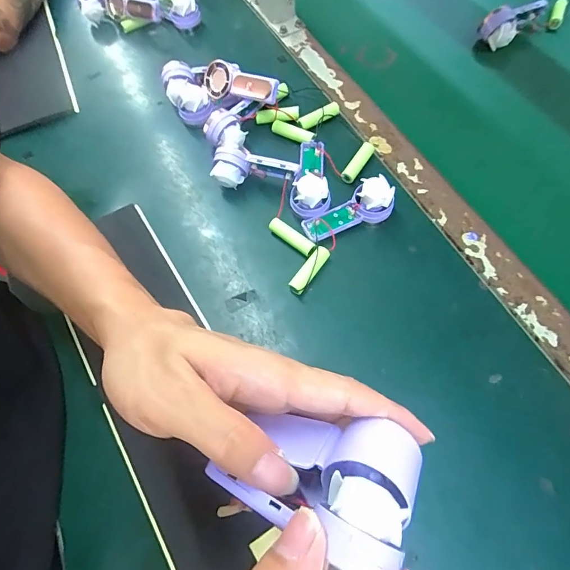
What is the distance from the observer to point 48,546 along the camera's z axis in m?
0.28

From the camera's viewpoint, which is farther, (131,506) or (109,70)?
(109,70)

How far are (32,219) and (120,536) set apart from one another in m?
0.24

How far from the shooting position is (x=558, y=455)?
0.29 meters

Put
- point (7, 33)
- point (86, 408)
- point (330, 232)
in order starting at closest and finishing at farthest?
1. point (86, 408)
2. point (330, 232)
3. point (7, 33)

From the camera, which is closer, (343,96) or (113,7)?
(343,96)

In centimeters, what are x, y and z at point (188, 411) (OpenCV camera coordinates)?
(-4.1, 5.4, 16.7)

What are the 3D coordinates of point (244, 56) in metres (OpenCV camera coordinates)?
(-0.057, -0.321, 0.546)

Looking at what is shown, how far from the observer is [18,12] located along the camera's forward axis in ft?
1.79

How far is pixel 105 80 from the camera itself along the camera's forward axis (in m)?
0.55

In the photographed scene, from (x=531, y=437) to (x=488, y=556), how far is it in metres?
0.09

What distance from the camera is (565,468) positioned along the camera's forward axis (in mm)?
290

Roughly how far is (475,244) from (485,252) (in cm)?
1.2

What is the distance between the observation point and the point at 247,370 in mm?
183

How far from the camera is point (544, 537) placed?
0.896ft

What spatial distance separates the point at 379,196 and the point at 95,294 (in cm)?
25.8

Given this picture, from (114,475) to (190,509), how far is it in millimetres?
66

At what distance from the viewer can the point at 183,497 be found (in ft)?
0.97

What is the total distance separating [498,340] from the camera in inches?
13.20

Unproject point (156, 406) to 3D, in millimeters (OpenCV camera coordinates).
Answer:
(-55, 52, 168)

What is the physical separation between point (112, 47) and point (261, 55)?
0.23 m

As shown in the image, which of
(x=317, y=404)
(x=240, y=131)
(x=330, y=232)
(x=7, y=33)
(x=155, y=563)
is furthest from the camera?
(x=7, y=33)

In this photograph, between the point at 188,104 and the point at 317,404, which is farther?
the point at 188,104
